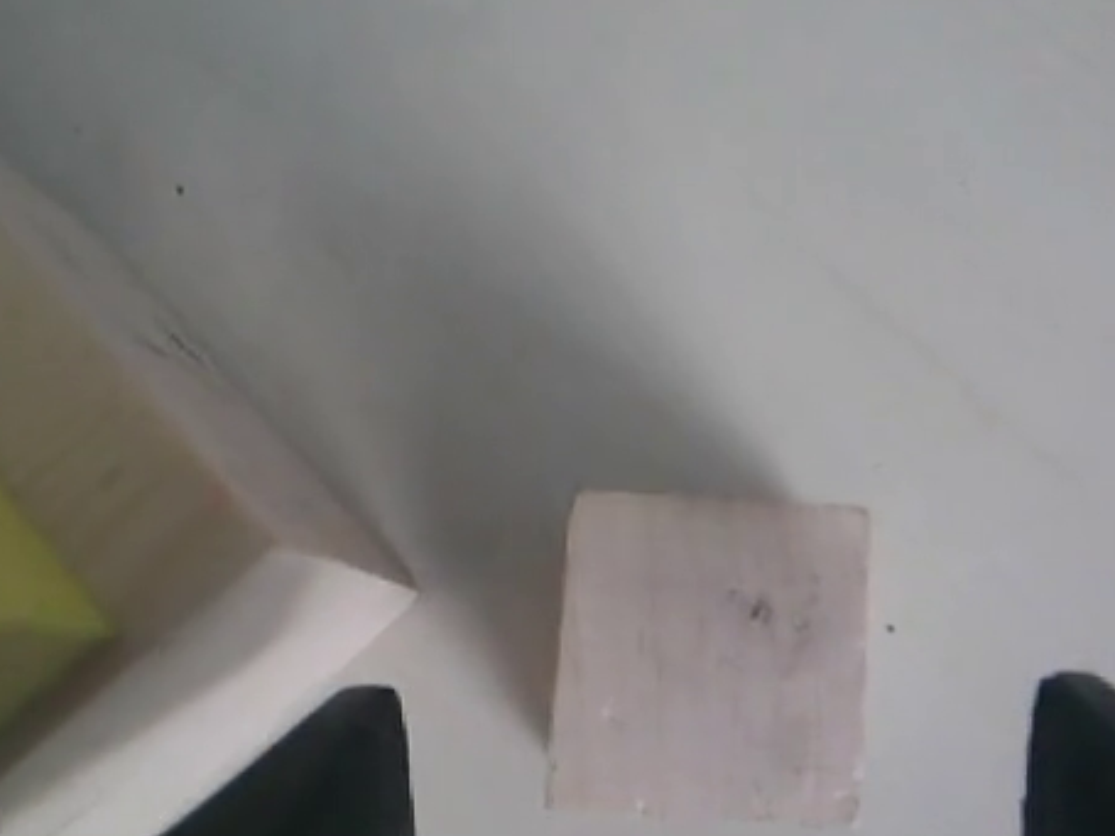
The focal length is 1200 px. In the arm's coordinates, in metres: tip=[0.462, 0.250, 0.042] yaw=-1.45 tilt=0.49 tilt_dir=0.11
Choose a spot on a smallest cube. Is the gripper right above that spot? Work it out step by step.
Smallest cube: pixel (711, 658)
Spot straight below the gripper: (712, 739)
Error right in the picture ≈ -0.001 m
Error up in the picture ≈ 0.009 m
Picture right, in the arm's axes = (cos(yaw), sin(yaw)) = (cos(-1.45), sin(-1.45)) = (0.121, -0.993)
Picture up, in the arm's axes = (-sin(yaw), cos(yaw)) = (0.993, 0.121)
Move = error right × picture right + error up × picture up = -0.001 × (0.121, -0.993) + 0.009 × (0.993, 0.121) = (0.009, 0.002) m
New position = tip + move = (0.462, 0.250) + (0.009, 0.002) = (0.471, 0.252) m
Length of the move = √(0.009² + 0.002²) = 0.009 m
Lined up (within 0.02 m)? 0.009 < 0.02, so yes
